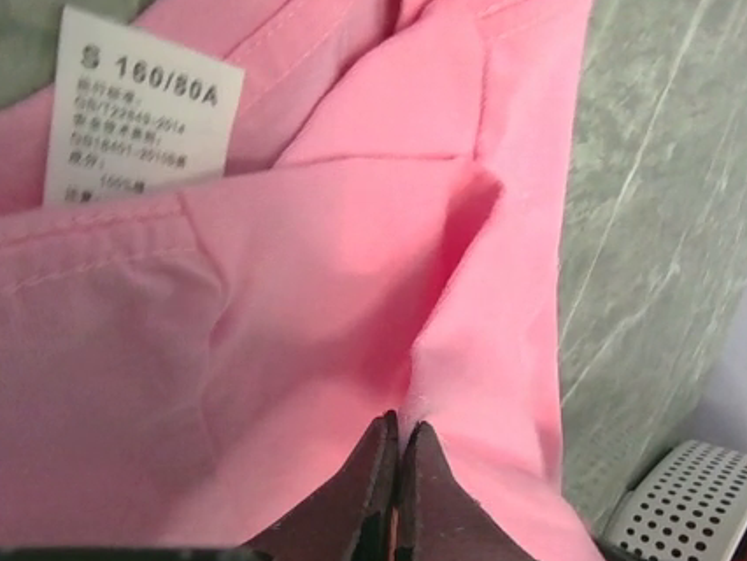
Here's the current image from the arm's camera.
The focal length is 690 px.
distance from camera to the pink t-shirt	11.7cm.
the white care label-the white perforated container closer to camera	The white care label.
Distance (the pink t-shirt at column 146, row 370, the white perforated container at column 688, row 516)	46.4cm.
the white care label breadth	2.9cm.
